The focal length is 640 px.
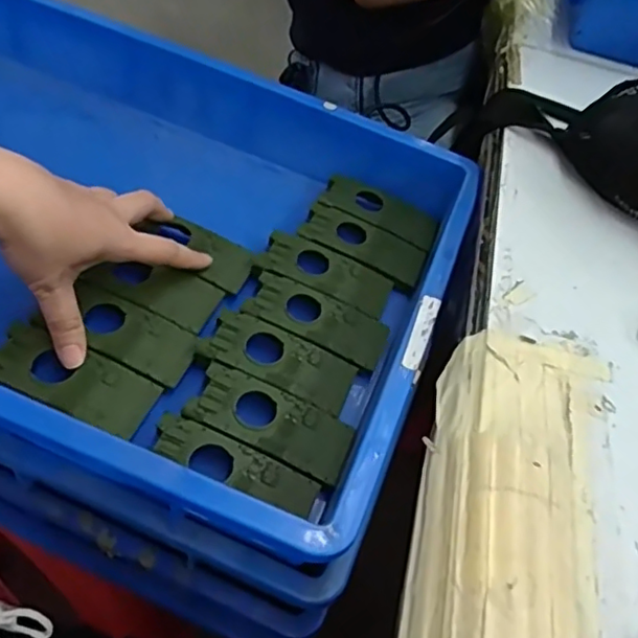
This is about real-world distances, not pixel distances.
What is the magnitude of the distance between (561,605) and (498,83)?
484 mm

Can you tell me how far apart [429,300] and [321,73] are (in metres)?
0.466

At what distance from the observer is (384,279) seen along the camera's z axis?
1.680 ft

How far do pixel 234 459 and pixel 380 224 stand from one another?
25.4 cm

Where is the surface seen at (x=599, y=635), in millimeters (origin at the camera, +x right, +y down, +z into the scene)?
(120, 135, 273)

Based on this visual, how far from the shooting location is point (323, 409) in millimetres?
420

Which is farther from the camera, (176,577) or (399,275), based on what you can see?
(399,275)

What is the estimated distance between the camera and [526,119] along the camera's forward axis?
0.540 m

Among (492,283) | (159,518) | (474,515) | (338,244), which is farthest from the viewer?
(338,244)

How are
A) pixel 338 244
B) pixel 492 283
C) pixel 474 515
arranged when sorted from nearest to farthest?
pixel 474 515, pixel 492 283, pixel 338 244

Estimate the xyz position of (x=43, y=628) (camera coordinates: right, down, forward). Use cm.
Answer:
(-16.5, 18.5, 38.3)

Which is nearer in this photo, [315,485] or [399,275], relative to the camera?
[315,485]

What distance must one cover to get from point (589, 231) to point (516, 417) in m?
0.196

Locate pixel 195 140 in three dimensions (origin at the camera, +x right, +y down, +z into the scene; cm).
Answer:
(-11.7, -16.8, 60.2)

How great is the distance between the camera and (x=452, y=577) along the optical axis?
280mm

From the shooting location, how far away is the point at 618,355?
0.383m

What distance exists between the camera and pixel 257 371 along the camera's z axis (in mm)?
426

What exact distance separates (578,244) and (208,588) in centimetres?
34.3

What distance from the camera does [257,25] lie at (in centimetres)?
219.2

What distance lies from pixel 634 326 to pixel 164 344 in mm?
304

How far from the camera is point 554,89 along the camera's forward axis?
606 millimetres

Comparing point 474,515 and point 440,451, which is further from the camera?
point 440,451

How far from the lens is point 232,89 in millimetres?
564
